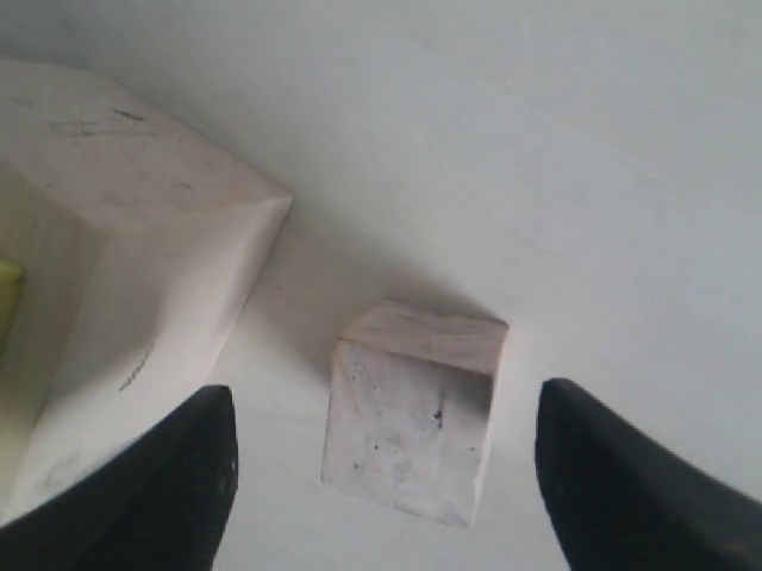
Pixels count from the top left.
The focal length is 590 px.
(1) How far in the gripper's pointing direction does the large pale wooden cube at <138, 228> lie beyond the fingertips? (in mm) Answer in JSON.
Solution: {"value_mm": 12}
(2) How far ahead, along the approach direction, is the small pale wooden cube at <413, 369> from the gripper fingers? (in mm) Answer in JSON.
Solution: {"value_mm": 17}
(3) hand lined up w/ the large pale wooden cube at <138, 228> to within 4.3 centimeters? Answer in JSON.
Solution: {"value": false}
